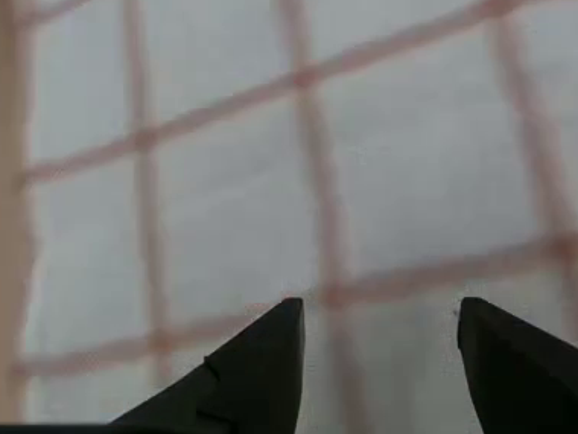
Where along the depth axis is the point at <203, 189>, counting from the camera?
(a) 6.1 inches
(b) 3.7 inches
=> (a)
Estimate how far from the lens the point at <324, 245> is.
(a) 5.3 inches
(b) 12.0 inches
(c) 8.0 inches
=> (a)
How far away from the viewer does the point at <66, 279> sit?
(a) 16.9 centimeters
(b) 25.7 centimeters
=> (a)
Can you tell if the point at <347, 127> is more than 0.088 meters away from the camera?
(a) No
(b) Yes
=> (b)
